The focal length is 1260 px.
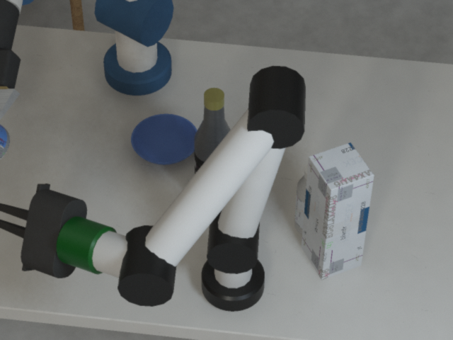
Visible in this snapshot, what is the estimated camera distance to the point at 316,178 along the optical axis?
177.3 centimetres

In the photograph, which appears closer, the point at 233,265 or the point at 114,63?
the point at 233,265

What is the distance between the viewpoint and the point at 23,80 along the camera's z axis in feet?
7.110

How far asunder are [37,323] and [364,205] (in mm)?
1141

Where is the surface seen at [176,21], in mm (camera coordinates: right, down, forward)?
(-133, -395, 3362)

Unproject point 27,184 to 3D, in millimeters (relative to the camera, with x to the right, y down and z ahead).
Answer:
(-317, 23, 2012)

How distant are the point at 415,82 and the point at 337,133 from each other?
184 millimetres

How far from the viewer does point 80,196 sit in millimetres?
1996

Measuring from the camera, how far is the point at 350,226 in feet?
5.971

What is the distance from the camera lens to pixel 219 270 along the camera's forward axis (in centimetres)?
178.9

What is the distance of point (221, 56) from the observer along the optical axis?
7.249 feet

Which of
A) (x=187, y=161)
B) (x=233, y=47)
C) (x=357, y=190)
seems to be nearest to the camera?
(x=357, y=190)

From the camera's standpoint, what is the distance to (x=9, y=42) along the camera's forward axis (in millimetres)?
1873

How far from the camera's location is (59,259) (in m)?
1.672

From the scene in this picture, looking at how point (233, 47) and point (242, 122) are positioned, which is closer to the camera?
point (242, 122)

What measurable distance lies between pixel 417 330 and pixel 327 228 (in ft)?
0.668

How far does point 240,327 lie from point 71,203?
0.335m

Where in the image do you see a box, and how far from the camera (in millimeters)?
(336, 210), 1774 millimeters
